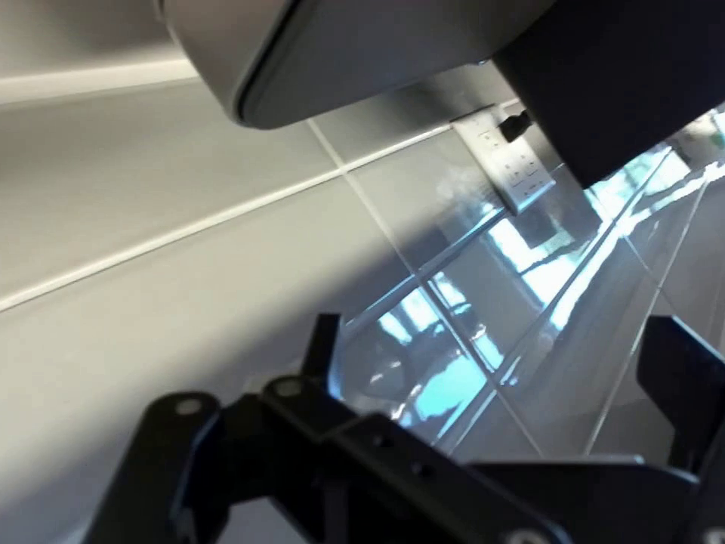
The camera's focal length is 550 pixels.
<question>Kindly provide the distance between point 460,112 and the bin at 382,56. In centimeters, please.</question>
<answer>It's about 38.2 centimeters.</answer>
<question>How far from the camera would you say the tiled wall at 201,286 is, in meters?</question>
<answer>Estimated at 0.318 meters.</answer>
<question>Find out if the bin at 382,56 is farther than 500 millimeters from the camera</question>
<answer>No</answer>
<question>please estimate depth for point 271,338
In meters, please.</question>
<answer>Somewhere near 0.332 meters.</answer>
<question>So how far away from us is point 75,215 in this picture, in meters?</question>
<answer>The camera is 0.291 meters from point 75,215.</answer>
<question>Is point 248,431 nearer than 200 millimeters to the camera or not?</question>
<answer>Yes</answer>
